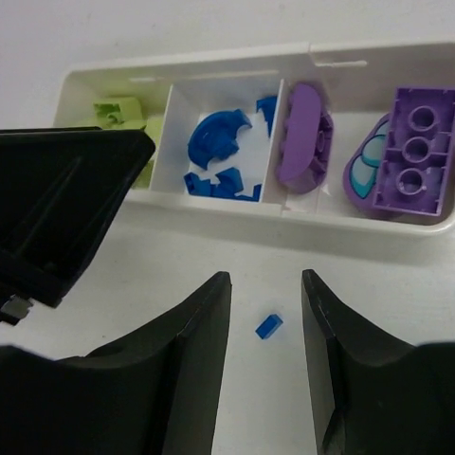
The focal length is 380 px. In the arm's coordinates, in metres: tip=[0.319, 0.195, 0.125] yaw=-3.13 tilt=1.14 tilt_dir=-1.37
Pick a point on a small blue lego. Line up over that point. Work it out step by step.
Small blue lego: at (273, 321)
Going straight down, the gripper lands at: (332, 293)
Error right in the picture ~ -0.039 m
Error up in the picture ~ -0.018 m
Picture right, in the arm's axes = (cos(yaw), sin(yaw)) = (cos(-3.13), sin(-3.13)) = (-1.000, -0.012)
Picture up, in the arm's axes = (-sin(yaw), cos(yaw)) = (0.012, -1.000)
Move = error right * picture right + error up * picture up = -0.039 * (-1.000, -0.012) + (-0.018) * (0.012, -1.000) = (0.039, 0.018) m
Target = tip + move = (0.319, 0.195) + (0.039, 0.018) = (0.358, 0.213) m
Length of the move = sqrt(0.039**2 + 0.018**2) = 0.043 m
Lined up before the move (within 0.02 m)? 0.043 >= 0.02, so no
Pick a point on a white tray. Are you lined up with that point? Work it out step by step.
White tray: at (185, 87)
Going straight down, the gripper lands at: (332, 293)
Error right in the picture ~ -0.088 m
Error up in the picture ~ 0.145 m
Picture right, in the arm's axes = (cos(yaw), sin(yaw)) = (cos(-3.13), sin(-3.13)) = (-1.000, -0.012)
Picture up, in the arm's axes = (-sin(yaw), cos(yaw)) = (0.012, -1.000)
Move = error right * picture right + error up * picture up = -0.088 * (-1.000, -0.012) + 0.145 * (0.012, -1.000) = (0.090, -0.144) m
Target = tip + move = (0.319, 0.195) + (0.090, -0.144) = (0.409, 0.051) m
Length of the move = sqrt(0.090**2 + (-0.144)**2) = 0.170 m
Lined up (within 0.02 m)? 0.170 >= 0.02, so no
